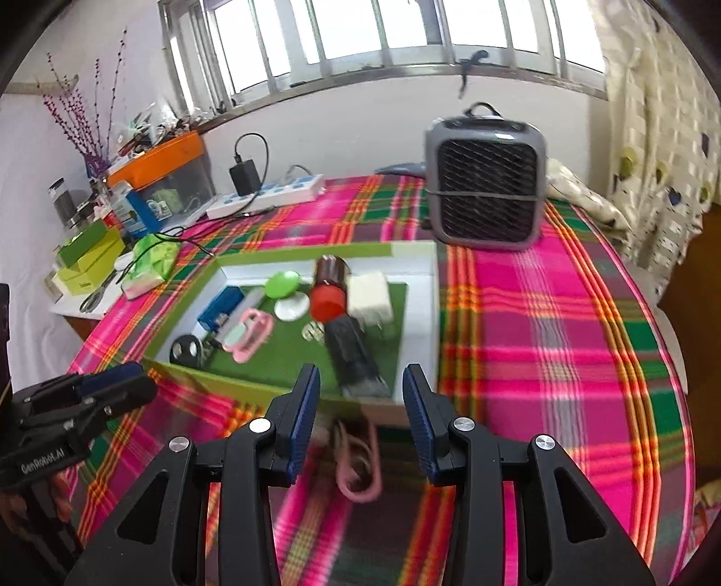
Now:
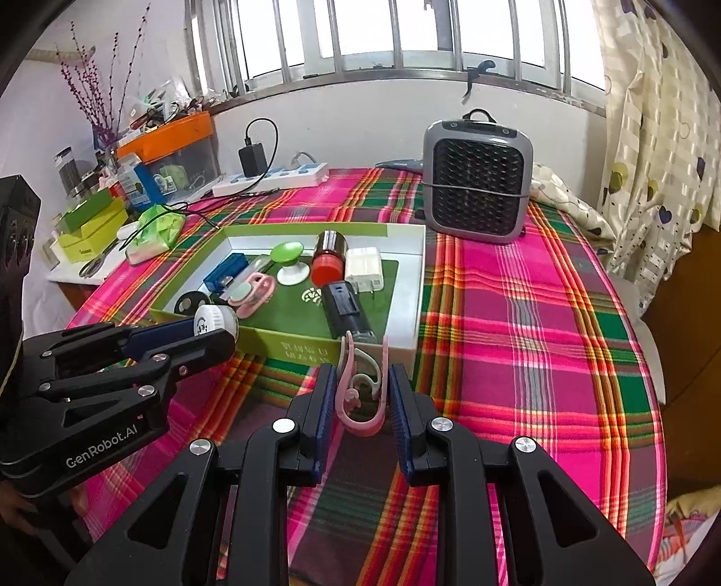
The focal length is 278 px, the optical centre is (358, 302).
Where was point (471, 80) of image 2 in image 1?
[465, 73]
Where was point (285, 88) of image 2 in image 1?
[272, 99]
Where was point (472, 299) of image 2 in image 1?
[492, 324]
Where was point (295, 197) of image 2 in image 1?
[292, 215]
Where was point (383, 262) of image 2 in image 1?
[390, 286]
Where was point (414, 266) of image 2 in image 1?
[425, 289]
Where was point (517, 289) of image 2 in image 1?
[540, 305]
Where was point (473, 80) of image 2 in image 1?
[467, 72]
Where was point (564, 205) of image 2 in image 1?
[578, 199]
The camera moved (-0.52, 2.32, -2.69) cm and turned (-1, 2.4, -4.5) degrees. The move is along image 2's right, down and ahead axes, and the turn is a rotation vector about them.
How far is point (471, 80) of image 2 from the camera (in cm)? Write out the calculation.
In image 1: (465, 73)
Lens distortion: too large to triangulate
Depth by eye ≈ 42.5 cm
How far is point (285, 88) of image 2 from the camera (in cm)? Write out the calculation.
In image 1: (272, 99)
Lens distortion: too large to triangulate
Depth by eye ≈ 52.1 cm
